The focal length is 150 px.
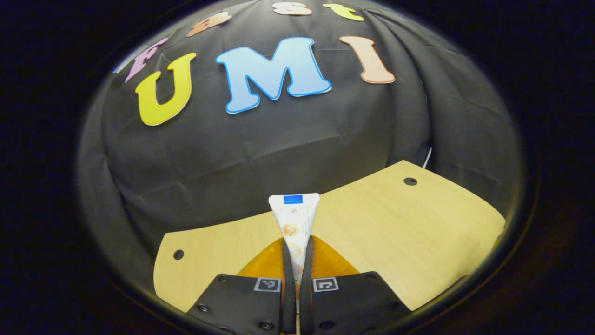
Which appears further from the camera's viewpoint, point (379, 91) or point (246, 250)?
point (379, 91)

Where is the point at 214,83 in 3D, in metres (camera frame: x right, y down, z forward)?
(-0.292, -0.350, 0.383)

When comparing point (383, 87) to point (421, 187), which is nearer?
point (421, 187)

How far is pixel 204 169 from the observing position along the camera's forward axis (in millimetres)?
479

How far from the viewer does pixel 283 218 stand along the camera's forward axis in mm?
120

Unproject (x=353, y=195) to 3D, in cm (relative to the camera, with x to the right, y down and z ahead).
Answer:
(19.4, 9.7, 47.3)

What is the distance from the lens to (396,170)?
1.800ft

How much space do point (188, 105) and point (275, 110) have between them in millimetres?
339

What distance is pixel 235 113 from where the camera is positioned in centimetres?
44.2

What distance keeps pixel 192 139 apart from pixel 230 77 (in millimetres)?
287

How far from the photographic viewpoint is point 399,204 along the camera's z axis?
0.376m

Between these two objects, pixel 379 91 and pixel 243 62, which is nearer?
pixel 243 62

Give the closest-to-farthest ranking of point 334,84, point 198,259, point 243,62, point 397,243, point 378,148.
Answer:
1. point 397,243
2. point 198,259
3. point 243,62
4. point 334,84
5. point 378,148

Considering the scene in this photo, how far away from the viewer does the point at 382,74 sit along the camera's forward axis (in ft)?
1.554

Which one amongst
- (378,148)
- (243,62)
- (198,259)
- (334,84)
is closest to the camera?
(198,259)

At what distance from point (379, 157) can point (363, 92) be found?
0.338m

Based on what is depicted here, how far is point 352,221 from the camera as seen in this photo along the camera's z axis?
0.361 metres

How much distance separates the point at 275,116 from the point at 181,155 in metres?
0.397

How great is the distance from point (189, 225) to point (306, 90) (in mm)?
811

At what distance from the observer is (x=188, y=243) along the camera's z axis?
0.374 meters

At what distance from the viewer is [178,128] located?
0.405m

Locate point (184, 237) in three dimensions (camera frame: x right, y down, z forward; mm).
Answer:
(-442, 304, 402)

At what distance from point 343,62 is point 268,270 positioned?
0.716 metres
